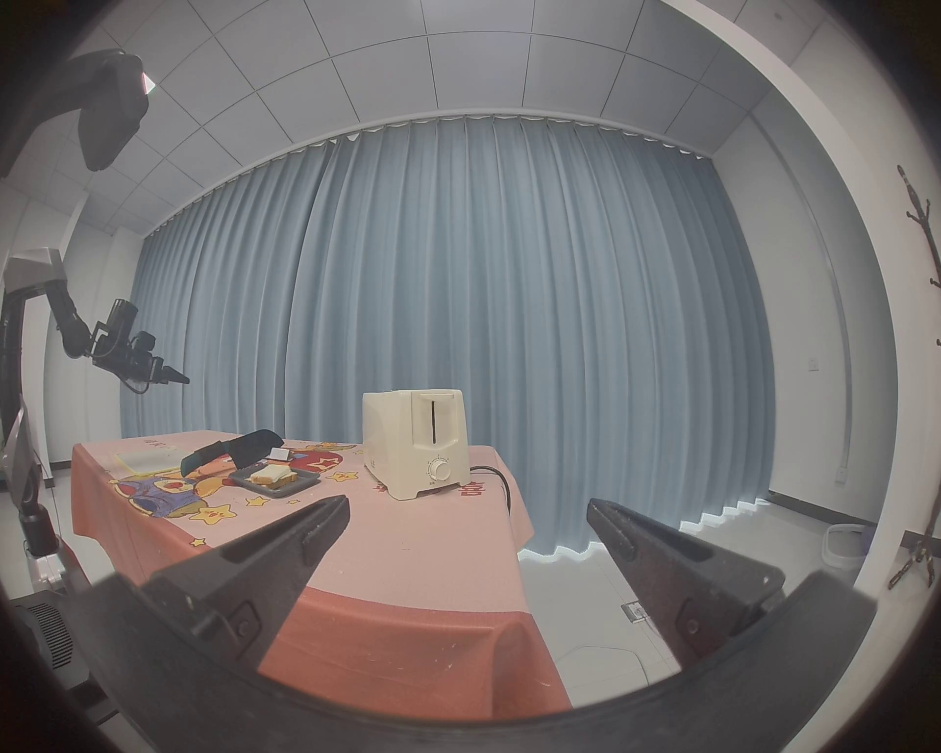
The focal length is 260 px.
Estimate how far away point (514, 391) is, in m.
1.241
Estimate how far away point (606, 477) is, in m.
1.193
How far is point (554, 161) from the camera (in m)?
1.315
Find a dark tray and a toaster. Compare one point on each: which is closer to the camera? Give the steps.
Dark tray: pixel (305, 477), depth: about 40.1 cm
Toaster: pixel (413, 430), depth: about 36.3 cm
Compare the depths: 36.3 < 40.1
Answer: toaster
